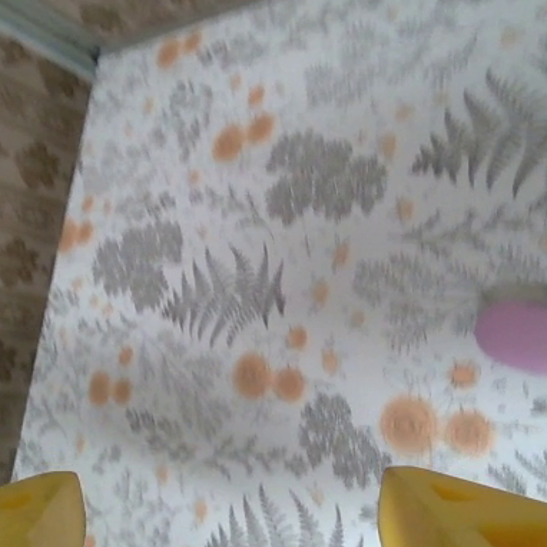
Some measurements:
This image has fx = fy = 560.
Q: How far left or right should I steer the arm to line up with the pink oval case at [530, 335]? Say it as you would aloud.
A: nineteen centimetres right
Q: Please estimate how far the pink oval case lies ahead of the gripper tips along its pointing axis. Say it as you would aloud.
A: twenty-two centimetres
